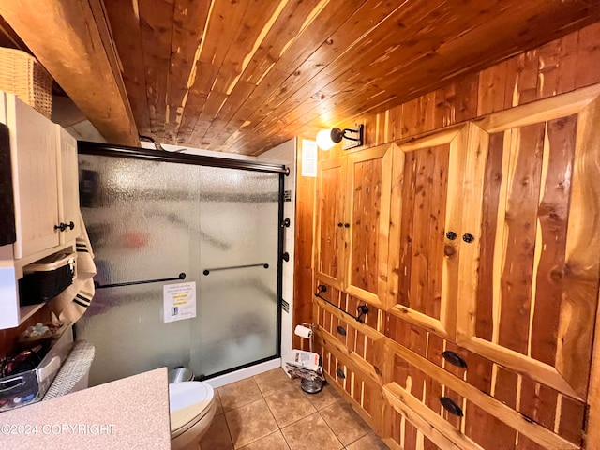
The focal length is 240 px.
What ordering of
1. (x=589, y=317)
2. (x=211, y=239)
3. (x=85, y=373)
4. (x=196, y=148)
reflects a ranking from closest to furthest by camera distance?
(x=589, y=317) → (x=85, y=373) → (x=211, y=239) → (x=196, y=148)

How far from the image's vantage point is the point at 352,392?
1.73 metres

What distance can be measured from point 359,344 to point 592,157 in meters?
1.49

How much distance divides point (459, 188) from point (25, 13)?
5.15 feet

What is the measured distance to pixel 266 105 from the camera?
1438 mm

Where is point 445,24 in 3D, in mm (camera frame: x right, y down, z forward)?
(481, -661, 780)

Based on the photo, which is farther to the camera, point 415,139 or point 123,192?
point 123,192

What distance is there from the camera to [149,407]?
874mm

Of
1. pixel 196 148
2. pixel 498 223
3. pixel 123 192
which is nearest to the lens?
pixel 498 223

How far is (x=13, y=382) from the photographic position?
891 millimetres

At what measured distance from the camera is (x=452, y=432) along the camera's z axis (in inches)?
44.4

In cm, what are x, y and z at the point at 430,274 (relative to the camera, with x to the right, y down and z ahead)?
(68, 25, 122)

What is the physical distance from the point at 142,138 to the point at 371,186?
204cm

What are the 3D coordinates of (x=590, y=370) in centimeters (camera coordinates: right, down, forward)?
(93, 47, 76)

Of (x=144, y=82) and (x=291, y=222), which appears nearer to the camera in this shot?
(x=144, y=82)

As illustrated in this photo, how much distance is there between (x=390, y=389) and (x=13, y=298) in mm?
1742

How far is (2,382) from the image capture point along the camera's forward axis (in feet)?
2.84

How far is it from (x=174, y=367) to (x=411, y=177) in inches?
87.6

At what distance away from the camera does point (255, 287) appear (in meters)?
2.22

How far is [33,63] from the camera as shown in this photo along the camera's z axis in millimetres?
838

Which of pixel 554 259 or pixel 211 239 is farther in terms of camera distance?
pixel 211 239

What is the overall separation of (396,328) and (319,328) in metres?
0.84

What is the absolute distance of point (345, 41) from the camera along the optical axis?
870mm
